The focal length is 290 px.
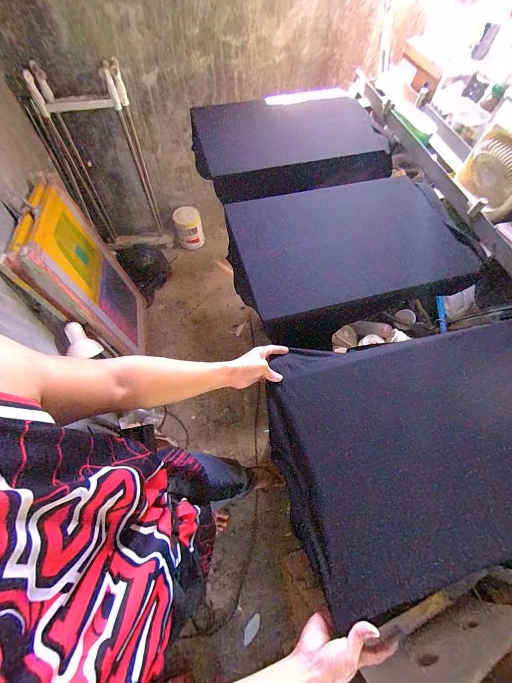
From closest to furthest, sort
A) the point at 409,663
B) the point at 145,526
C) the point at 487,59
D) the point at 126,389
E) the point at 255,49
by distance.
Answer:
the point at 145,526 < the point at 126,389 < the point at 409,663 < the point at 487,59 < the point at 255,49

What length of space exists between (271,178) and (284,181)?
0.05 metres

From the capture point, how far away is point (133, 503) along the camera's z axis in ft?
1.09

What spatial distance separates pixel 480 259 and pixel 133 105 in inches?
61.71

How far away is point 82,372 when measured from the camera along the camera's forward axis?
347mm

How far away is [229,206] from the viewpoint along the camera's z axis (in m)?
0.87

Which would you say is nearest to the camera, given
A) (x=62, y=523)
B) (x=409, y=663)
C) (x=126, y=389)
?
(x=62, y=523)

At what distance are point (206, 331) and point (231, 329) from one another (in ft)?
0.51

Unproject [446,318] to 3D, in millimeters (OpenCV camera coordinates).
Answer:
(813, -99, 1230)

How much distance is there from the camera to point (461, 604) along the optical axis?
35.84 inches

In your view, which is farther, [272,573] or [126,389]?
[272,573]

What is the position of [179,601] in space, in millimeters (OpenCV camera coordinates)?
(-293, 995, 1100)

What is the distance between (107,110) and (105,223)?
2.189 ft

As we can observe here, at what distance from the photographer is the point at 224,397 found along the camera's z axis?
5.027 ft

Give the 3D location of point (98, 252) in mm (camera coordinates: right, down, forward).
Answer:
(-689, -391, 1262)

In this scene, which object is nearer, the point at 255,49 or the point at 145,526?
the point at 145,526

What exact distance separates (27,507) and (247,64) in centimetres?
213.8

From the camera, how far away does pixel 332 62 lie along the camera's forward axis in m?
1.70

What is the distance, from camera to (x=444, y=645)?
32.99 inches

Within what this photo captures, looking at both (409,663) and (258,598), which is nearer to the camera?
(409,663)

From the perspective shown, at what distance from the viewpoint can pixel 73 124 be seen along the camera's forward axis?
126.0 cm

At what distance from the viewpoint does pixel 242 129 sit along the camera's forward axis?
111.5 centimetres

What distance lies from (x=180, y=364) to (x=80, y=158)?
1328 mm
